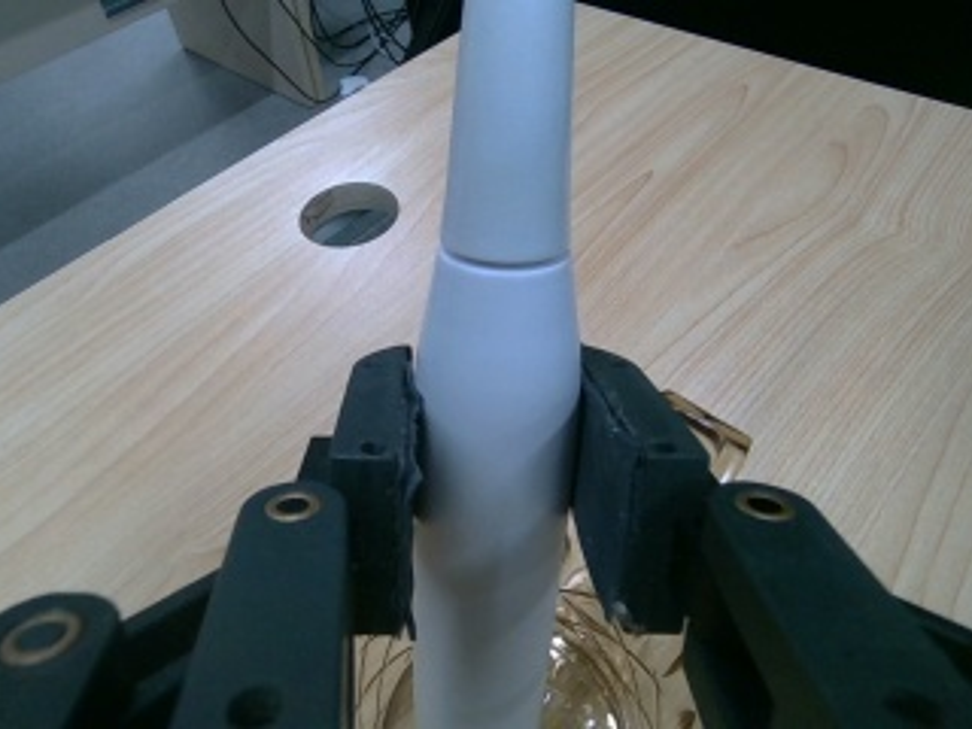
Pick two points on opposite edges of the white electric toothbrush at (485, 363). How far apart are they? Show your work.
Physical size ≈ 2.2 cm
Edges: (417, 363), (578, 365)
Size in the image = √((578 - 417)² + (365 - 363)²) = 161 px
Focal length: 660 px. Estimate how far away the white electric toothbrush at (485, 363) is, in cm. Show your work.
Distance = focal length × physical size / size in the image = 660 × 2.2 / 161 = 9.0 cm
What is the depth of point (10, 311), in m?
0.304
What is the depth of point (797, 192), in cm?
30.0
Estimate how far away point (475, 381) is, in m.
0.088
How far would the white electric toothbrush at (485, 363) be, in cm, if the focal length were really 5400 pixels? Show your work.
Distance = focal length × physical size / size in the image = 5400 × 2.2 / 161 = 73.8 cm
